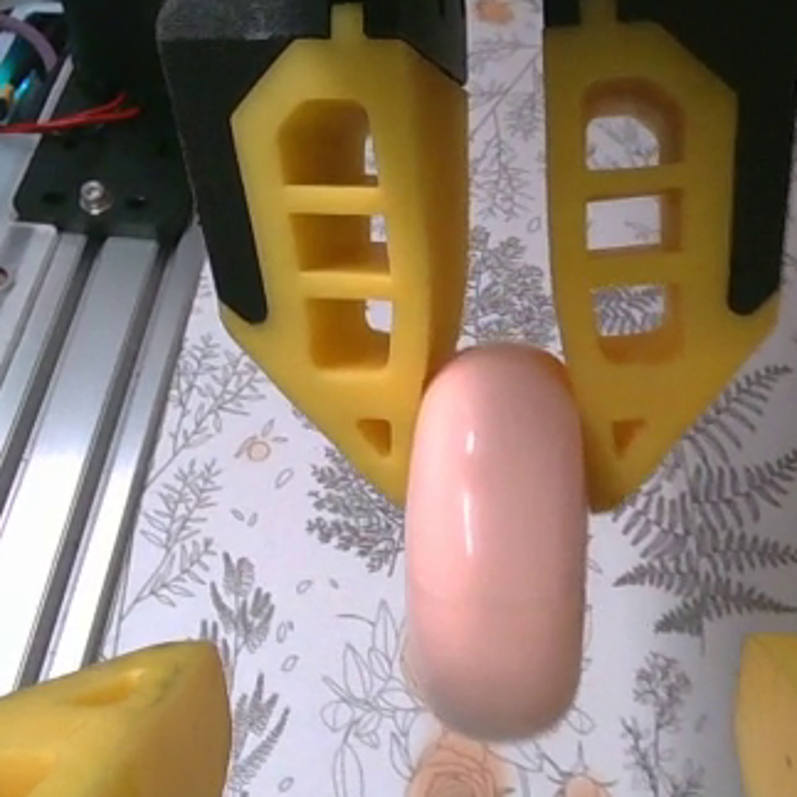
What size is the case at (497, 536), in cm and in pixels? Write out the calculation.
True size: about 4.6 cm
Opposite edges: (497, 344), (497, 741)
Apparent size = 741 - 344 = 397 px
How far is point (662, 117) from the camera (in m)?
0.10
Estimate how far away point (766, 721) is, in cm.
8.5
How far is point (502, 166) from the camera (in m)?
0.43
